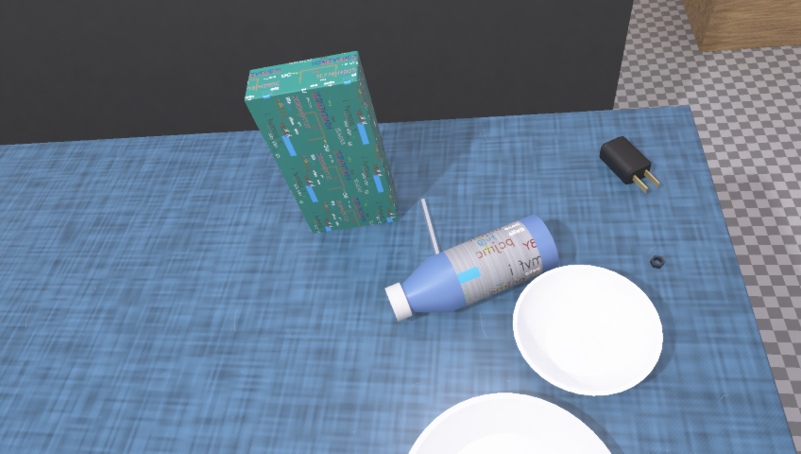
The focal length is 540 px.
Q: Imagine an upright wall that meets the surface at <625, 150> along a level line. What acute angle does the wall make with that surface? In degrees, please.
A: Around 90°
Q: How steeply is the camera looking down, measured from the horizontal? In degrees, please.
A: Around 52°
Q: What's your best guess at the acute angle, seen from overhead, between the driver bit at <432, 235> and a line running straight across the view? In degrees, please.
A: Around 80°
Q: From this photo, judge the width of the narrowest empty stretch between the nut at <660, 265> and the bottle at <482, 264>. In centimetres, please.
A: Around 8 cm
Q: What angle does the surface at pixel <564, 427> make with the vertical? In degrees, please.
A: Around 53°
